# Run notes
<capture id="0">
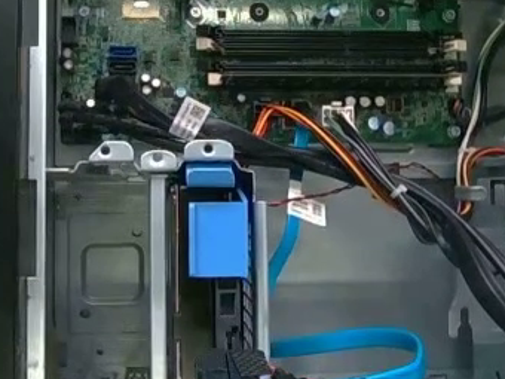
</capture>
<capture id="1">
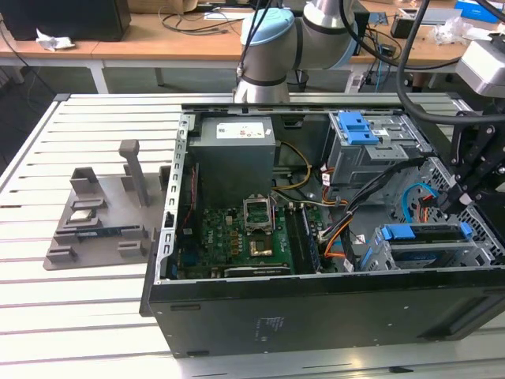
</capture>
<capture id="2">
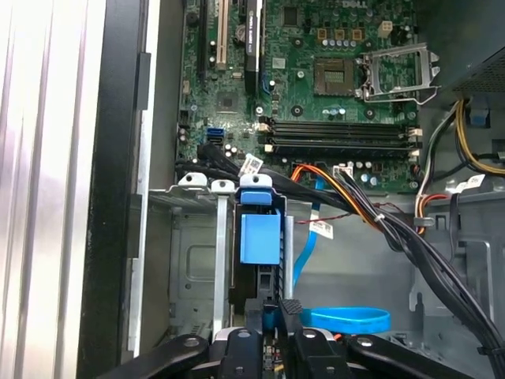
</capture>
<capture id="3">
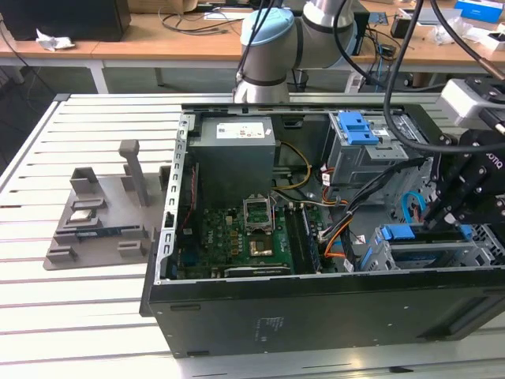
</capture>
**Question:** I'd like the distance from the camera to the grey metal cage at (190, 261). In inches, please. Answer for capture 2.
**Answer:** Roughly 12.5in from the viewpoint.

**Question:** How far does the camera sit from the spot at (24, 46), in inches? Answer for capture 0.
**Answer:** It's about 7.3in away.

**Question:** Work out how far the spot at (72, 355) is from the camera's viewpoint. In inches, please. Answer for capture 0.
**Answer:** 13.6in, roughly.

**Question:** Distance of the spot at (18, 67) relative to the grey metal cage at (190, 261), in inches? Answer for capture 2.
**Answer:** Approximately 11.3in.

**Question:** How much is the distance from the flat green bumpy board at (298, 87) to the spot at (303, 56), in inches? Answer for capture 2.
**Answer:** approx 1.4in

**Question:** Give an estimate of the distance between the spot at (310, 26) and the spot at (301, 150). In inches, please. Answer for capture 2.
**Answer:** Straight line: 5.5in.

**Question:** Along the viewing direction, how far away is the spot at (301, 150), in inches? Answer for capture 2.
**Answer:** About 11.7in.

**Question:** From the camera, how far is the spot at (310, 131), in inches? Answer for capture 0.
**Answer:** It's roughly 12.3in from the lens.

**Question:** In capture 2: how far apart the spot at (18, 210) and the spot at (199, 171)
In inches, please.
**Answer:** Just about 8.3in.

